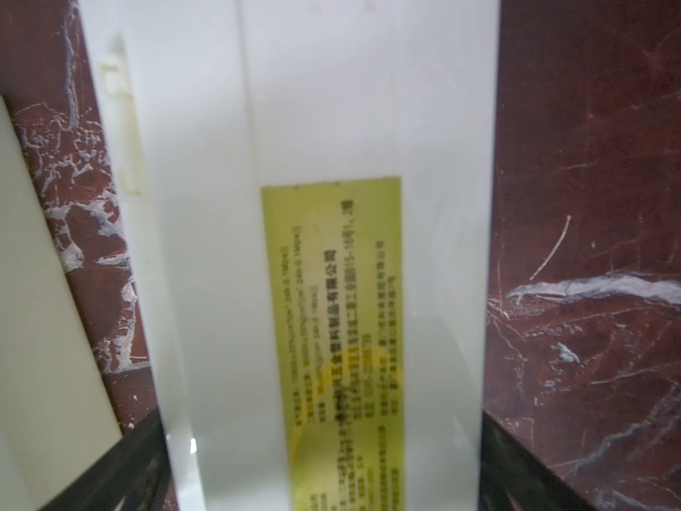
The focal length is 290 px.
Input: How far is the surface at (120, 238) from me, looking through this camera?
Output: The camera sees the surface at (120, 238) at a depth of 15.8 cm.
Input: Checking: how far is the surface at (570, 259) from my camera right now?
Output: The estimated depth of the surface at (570, 259) from the camera is 15.8 cm.
Input: How much distance separates the camera from the surface at (470, 467)?
Output: The camera sees the surface at (470, 467) at a depth of 7.8 cm.
Input: The surface at (376, 381) closer than 5 cm to the lens?
Output: No.
Input: Give the depth of the surface at (573, 240) relative to the camera.
Output: The z-distance from the camera to the surface at (573, 240) is 15.6 cm.
Input: Is the surface at (566, 477) out past 40 cm from the camera?
Output: No.
Input: Tell me how far it is between the surface at (112, 343) and the surface at (573, 240).
Output: The 3D distance between the surface at (112, 343) and the surface at (573, 240) comes to 27.0 cm.
Input: How far off is the surface at (112, 343) from whoever took this picture?
Output: The image puts the surface at (112, 343) at a depth of 17.2 cm.
